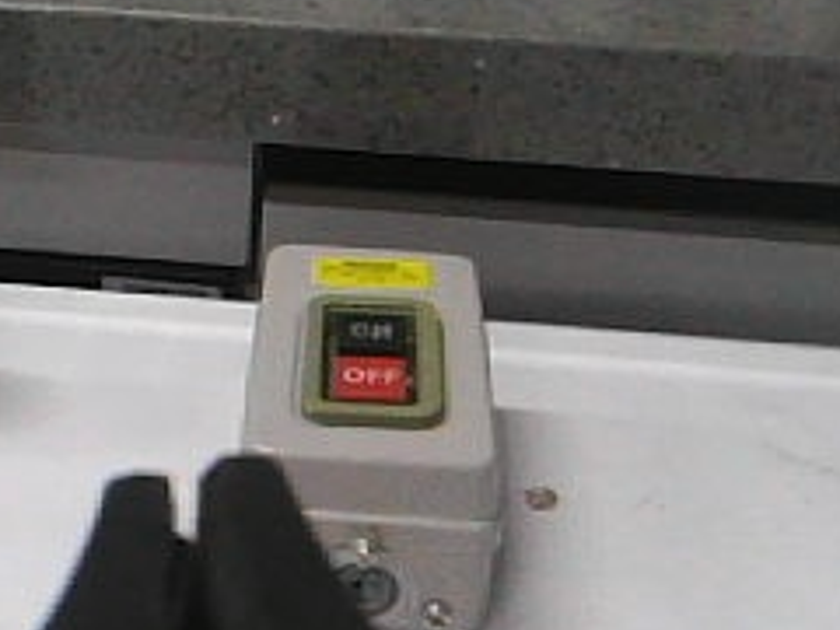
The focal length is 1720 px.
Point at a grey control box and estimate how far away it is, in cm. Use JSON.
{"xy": [372, 376], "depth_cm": 39.9}
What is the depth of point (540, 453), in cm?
46.4
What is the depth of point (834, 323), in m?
0.518
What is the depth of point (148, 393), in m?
0.490
